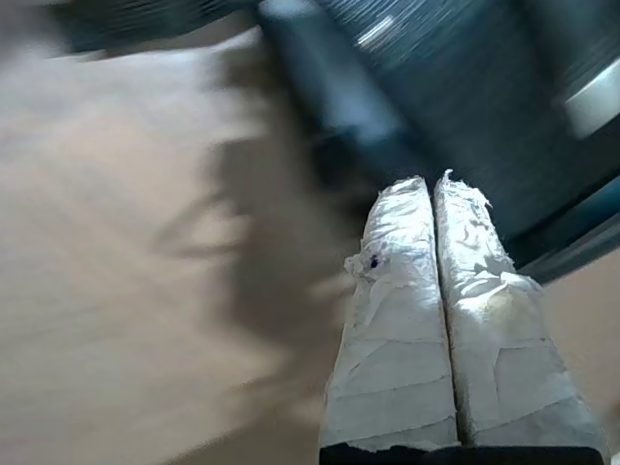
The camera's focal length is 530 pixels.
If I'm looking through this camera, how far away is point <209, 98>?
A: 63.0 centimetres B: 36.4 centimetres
B
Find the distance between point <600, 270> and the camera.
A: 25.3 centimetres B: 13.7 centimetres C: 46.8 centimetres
C
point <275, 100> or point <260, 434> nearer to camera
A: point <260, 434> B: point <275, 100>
B
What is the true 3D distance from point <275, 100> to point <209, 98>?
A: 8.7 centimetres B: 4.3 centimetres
B
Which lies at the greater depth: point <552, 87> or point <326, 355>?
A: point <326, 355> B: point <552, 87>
A
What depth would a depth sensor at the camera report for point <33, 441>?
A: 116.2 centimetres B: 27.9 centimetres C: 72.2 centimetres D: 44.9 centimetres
D
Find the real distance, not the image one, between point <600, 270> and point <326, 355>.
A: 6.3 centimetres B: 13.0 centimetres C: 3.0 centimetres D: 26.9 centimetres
D
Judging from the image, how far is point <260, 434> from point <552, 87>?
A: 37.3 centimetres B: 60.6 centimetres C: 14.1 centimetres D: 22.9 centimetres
A
